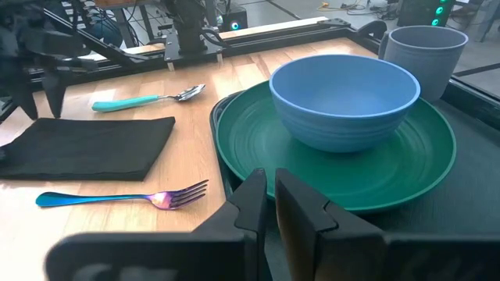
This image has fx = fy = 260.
Starting at the middle of the photo, does the path to the pale blue bowl at (344, 96) head away from or towards the right border?

towards

To move the cup farther from the frame's centre, would a left or right pan of the camera help?

left

